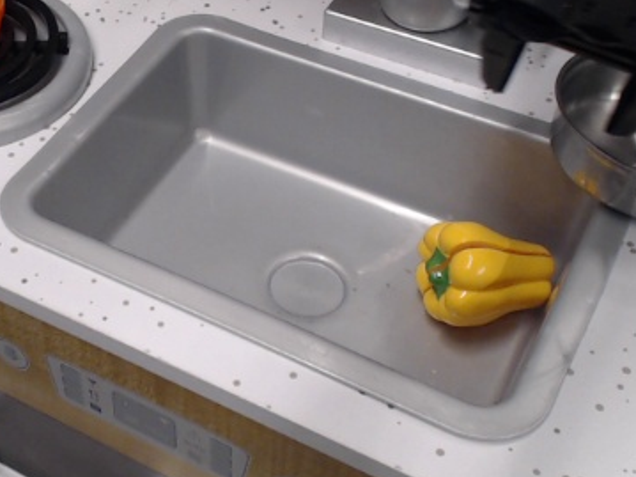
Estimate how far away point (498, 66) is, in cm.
46.1
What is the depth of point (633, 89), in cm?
45.8
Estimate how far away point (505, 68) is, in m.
0.460
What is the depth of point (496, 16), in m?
0.437
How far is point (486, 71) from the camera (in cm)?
47.1
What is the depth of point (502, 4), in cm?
43.7
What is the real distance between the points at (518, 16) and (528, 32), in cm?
1.4
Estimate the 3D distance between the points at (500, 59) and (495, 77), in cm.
1.6
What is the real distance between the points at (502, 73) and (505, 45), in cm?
2.3
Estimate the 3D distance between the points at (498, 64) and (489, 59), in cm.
0.5
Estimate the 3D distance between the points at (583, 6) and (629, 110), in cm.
6.3
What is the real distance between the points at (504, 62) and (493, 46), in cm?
1.1
